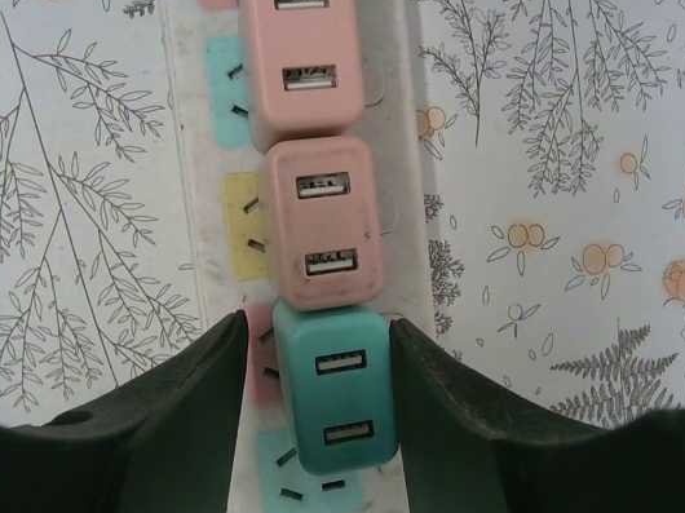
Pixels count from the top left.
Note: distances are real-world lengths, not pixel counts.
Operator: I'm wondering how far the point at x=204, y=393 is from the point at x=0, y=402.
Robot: roughly 12.8 cm
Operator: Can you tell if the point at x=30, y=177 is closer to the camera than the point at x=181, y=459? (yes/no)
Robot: no
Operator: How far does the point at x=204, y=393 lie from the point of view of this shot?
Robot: roughly 9.6 cm
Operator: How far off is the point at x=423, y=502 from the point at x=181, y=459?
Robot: roughly 4.6 cm
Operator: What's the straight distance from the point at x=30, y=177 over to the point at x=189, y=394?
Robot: roughly 13.2 cm
